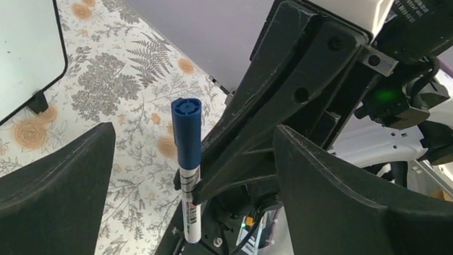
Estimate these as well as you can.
> Is the arm lined up on the marker, give or take 2.9 centimetres? Return a boolean.
True
